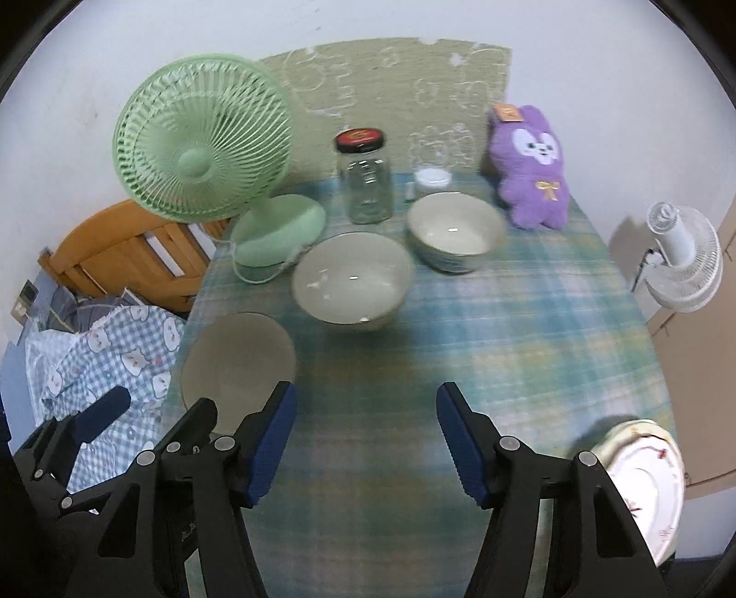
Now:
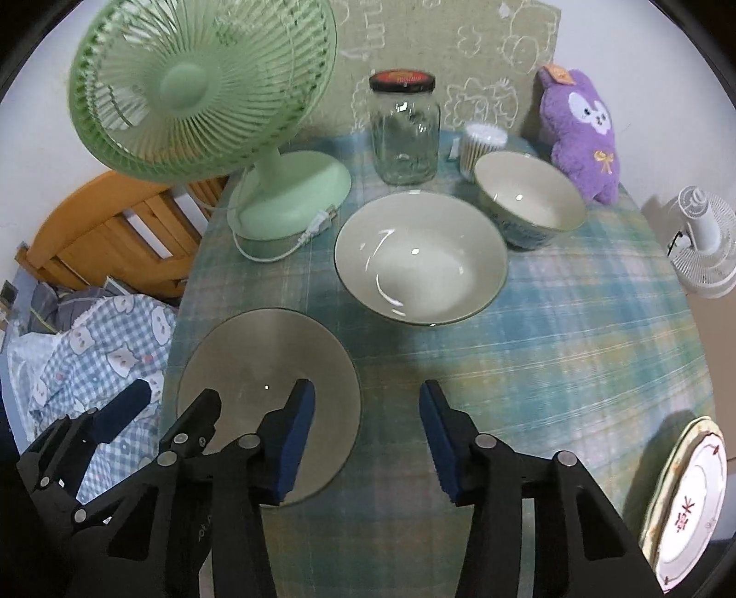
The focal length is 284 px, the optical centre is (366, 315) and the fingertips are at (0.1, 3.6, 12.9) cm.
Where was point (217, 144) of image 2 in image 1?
[218, 200]
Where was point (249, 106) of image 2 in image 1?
[238, 176]
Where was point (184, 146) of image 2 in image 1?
[195, 201]
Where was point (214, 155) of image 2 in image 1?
[217, 207]
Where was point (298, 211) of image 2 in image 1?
[282, 245]
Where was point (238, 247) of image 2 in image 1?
[235, 271]
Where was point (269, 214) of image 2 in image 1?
[260, 246]
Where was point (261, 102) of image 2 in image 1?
[246, 173]
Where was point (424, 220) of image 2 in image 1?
[361, 255]
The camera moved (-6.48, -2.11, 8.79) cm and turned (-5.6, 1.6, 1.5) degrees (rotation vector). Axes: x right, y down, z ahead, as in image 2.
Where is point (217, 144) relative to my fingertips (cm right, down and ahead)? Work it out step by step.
Match in image 1: (218, 200)
Lens distortion: too large to triangulate
Depth by eye ≈ 16.4 cm
Right of the camera ≈ -11.3 cm
Down from the camera ≈ -12.9 cm
Offset = (right, down, depth) - fingertips = (-11.3, -12.9, 16.4) - (0.1, 3.6, 12.9) = (-11.4, -16.5, 3.5) cm
Between the fingers? no
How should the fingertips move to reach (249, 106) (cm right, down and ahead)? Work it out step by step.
Match in image 1: (238, 176)
Lens distortion: too large to triangulate
Depth by eye ≈ 14.5 cm
Right of the camera ≈ -8.1 cm
Down from the camera ≈ -14.6 cm
Offset = (right, down, depth) - fingertips = (-8.1, -14.6, 14.5) - (0.1, 3.6, 12.9) = (-8.2, -18.2, 1.6) cm
Between the fingers? no
